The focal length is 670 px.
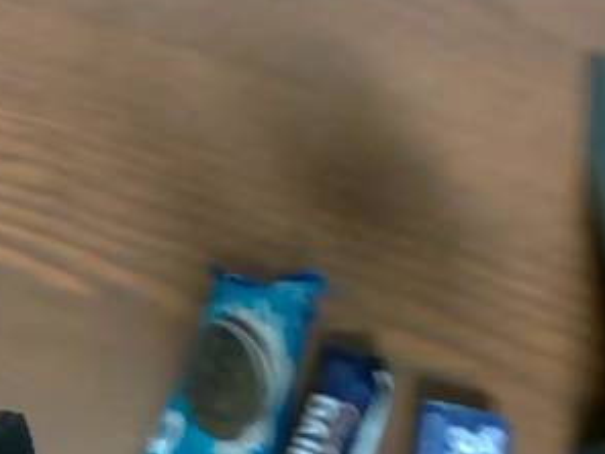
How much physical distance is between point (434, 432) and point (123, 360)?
13.7 centimetres

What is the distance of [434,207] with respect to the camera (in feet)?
1.126

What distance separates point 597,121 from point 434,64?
0.101 metres

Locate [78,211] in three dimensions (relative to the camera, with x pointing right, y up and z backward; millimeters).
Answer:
(-106, 7, -320)

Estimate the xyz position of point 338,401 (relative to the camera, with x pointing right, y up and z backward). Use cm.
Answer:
(1.5, -7.1, -27.2)

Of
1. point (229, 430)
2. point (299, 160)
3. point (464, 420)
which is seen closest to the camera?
point (229, 430)

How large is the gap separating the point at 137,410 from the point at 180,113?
0.149 metres

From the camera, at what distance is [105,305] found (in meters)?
0.304

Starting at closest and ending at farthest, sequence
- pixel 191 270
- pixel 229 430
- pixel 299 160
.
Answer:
pixel 229 430 → pixel 191 270 → pixel 299 160

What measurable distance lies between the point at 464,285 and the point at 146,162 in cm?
17.0

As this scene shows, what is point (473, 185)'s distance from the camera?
351 mm

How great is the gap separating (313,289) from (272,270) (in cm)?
4.3

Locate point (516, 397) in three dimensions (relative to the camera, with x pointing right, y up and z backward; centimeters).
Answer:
(10.1, -8.0, -30.8)

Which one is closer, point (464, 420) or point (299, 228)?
point (464, 420)

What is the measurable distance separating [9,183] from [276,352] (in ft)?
0.519

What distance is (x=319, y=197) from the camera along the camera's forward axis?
0.338m

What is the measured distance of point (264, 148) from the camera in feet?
1.133

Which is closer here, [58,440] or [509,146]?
[58,440]

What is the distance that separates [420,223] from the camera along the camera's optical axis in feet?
1.111

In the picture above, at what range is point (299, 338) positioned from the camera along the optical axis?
27.4cm

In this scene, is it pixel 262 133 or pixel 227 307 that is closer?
pixel 227 307

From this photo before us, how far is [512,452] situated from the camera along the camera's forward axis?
0.979 feet

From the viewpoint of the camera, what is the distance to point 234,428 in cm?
25.1
